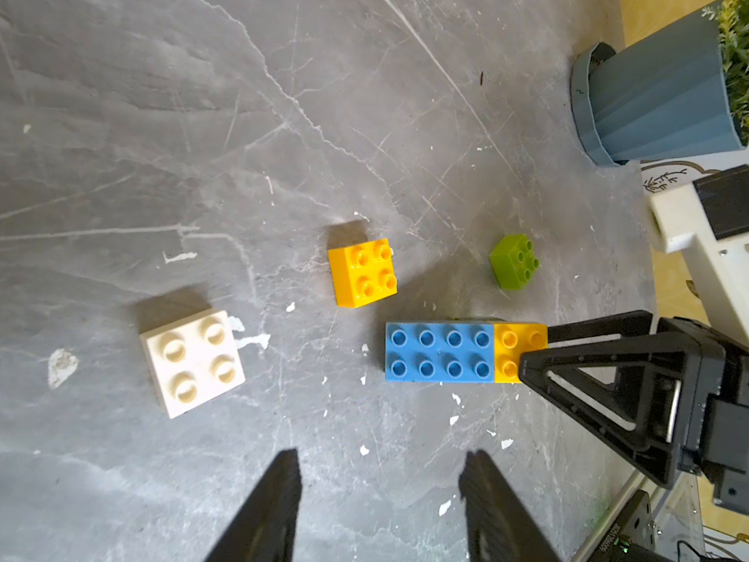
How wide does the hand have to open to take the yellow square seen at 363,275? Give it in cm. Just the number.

3.5

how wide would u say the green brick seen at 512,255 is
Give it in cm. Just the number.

3.6

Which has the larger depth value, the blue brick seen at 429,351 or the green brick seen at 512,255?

green brick

